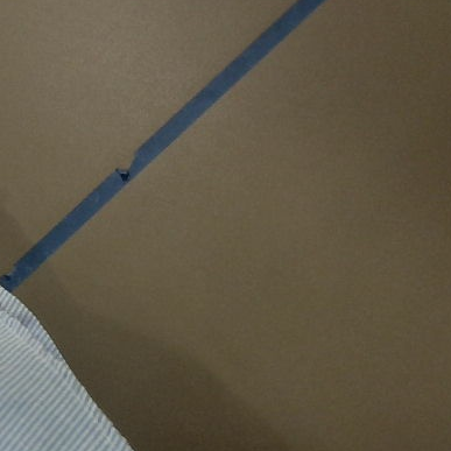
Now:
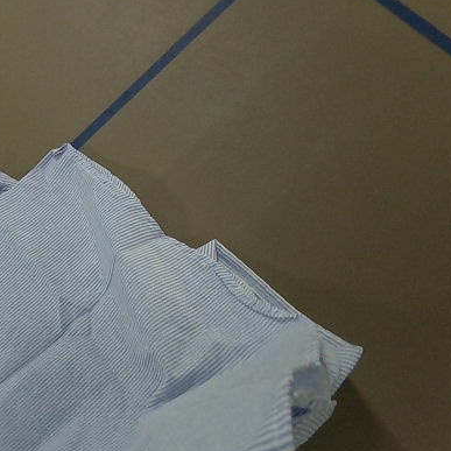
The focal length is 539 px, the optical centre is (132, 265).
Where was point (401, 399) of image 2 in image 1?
out of view
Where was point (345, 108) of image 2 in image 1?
out of view
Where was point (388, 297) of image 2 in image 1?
out of view
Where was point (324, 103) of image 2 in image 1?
out of view
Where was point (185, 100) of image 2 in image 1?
[364, 67]
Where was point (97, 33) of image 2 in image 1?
out of view
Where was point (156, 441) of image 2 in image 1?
out of view
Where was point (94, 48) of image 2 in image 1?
out of view
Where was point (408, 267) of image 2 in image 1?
out of view
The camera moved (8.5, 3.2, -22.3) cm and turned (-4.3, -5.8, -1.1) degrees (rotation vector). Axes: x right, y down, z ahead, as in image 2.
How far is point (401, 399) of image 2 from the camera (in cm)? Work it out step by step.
In image 1: out of view, so can't triangulate
Estimated depth ≈ 34.8 cm
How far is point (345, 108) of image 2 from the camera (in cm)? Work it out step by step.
In image 1: out of view, so can't triangulate
Estimated depth ≈ 40.1 cm
